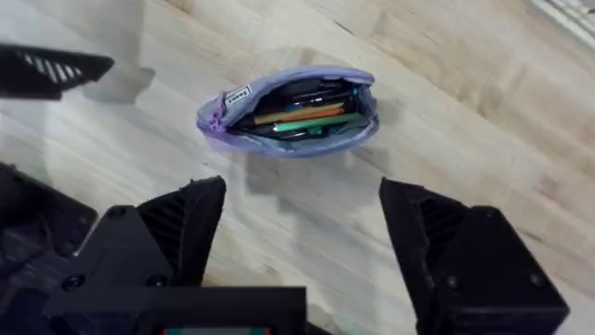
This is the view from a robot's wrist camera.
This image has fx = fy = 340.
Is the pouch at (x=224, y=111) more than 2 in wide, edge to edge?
yes
